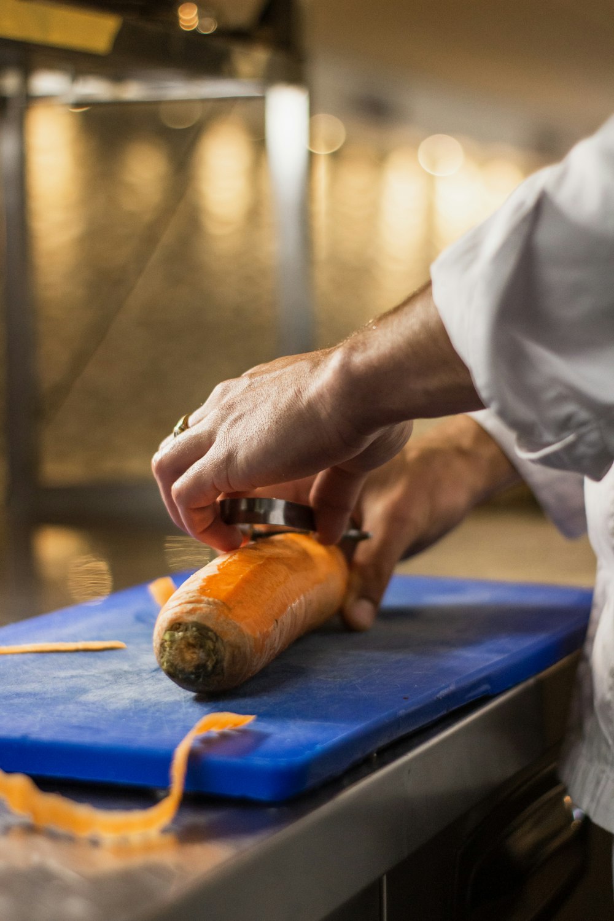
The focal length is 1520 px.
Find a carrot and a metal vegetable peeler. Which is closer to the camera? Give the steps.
Carrot: at (248, 611), depth ≈ 80.4 cm
Metal vegetable peeler: at (275, 517), depth ≈ 89.0 cm
Comparison: 80.4 < 89.0
Closer: carrot
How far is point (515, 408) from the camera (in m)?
0.683
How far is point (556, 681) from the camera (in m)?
0.917
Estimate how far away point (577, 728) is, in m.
0.907
